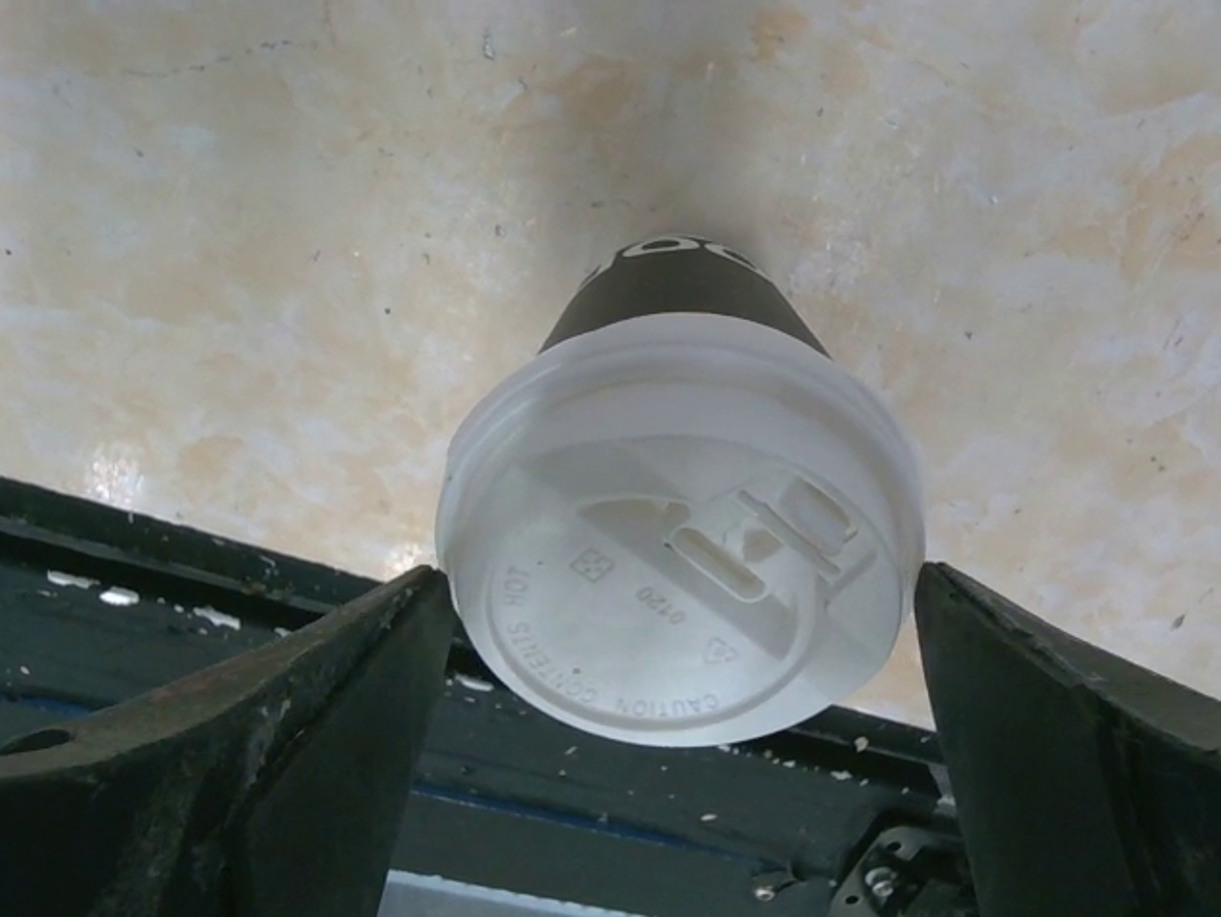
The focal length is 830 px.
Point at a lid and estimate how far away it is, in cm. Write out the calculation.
Location: (684, 506)
Endpoints: (439, 530), (923, 530)
Size in the image = 923 - 439 = 484 px
True size ≈ 8.3 cm
Depth = focal length * true size / size in the image = 830 * 8.3 / 484 = 14.2 cm
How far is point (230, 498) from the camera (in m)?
0.27
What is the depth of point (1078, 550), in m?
0.30
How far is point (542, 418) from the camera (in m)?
0.13
